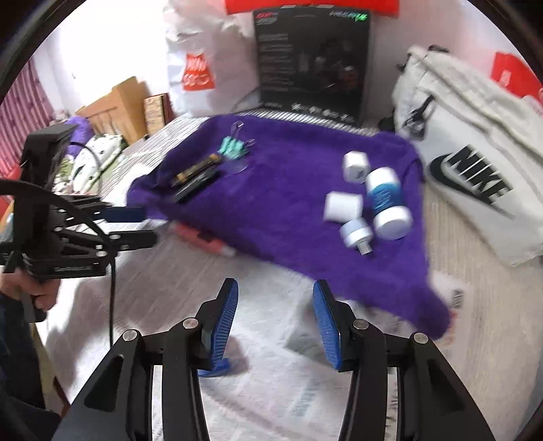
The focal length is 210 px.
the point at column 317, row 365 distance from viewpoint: 5.5 inches.
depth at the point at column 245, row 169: 10.7 inches.
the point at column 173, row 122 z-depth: 16.9 inches.
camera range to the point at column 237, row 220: 8.7 inches.
